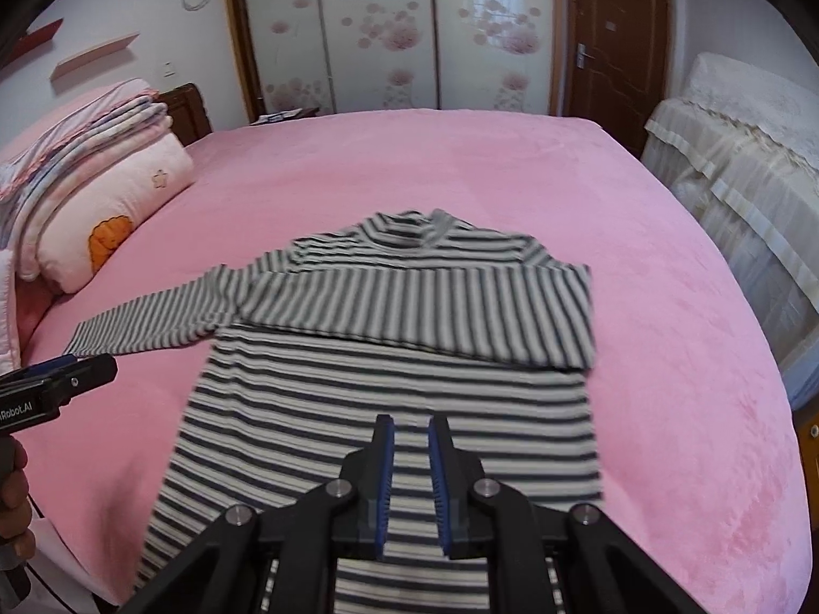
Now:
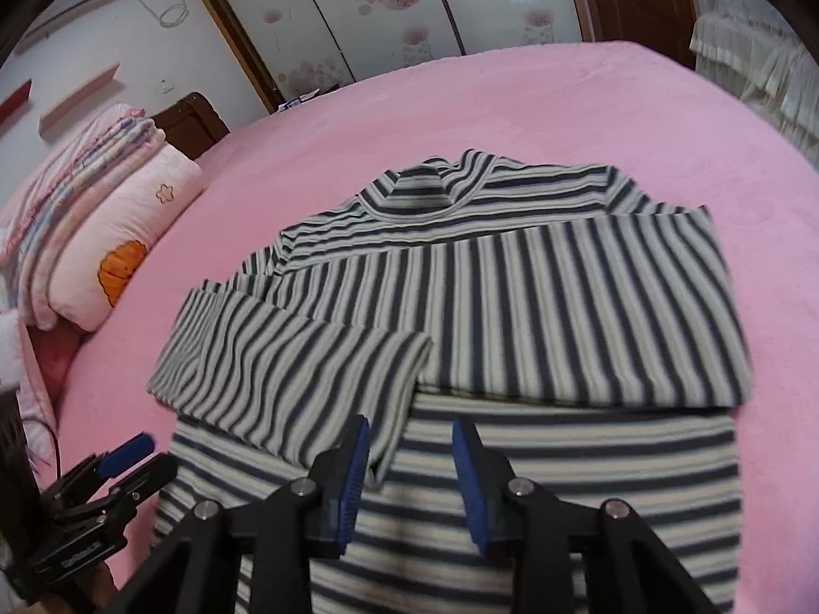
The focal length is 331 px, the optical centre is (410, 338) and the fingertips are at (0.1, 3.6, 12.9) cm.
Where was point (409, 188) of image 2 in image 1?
[397, 230]
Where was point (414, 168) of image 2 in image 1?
[402, 217]
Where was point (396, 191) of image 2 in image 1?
[387, 230]
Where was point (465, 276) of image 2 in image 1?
[429, 291]
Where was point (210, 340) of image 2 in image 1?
[233, 310]
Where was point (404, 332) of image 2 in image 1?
[390, 319]
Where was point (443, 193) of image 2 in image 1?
[419, 237]
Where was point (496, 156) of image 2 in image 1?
[457, 219]
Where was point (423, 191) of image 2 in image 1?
[406, 234]
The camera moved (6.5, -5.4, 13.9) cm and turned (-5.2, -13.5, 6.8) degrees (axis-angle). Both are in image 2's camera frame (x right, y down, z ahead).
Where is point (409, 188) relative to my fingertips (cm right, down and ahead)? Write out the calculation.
Match in image 1: (397, 230)
Lens distortion: small
With the camera's turn undone = (397, 230) rotated by (5.2, 13.5, -6.8) degrees = (461, 191)
Parallax in x = 461 - 409 = 52 px
Pixels from centre = 461 - 410 = 51 px
Depth = (focal length * move right - pixels from centre * move ahead) / parallax = (331 * 6.5 - 51 * 13.9) / 52 = (2151.5 - 708.9) / 52 = 1442.6 / 52 = 27.7 cm
Right of the camera ~ -0.1 cm
Down from the camera ~ -13.5 cm
Offset = (right, down, depth) - fingertips = (-0.1, -13.5, 27.7) - (0.1, 3.6, 12.9) = (-0.2, -17.1, 14.8) cm
Between the fingers? no
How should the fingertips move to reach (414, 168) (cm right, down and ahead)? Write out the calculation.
Match in image 1: (402, 217)
Lens distortion: noticeable, but triangulation still works here
With the camera's turn undone = (402, 217) rotated by (5.2, 13.5, -6.8) degrees = (465, 176)
Parallax in x = 465 - 414 = 51 px
Pixels from centre = 465 - 410 = 55 px
Depth = (focal length * move right - pixels from centre * move ahead) / parallax = (331 * 6.5 - 55 * 13.9) / 51 = (2151.5 - 764.5) / 51 = 1387 / 51 = 27.2 cm
Right of the camera ~ 0.4 cm
Down from the camera ~ -15.4 cm
Offset = (right, down, depth) - fingertips = (0.4, -15.4, 27.2) - (0.1, 3.6, 12.9) = (0.3, -19.0, 14.3) cm
Between the fingers? no
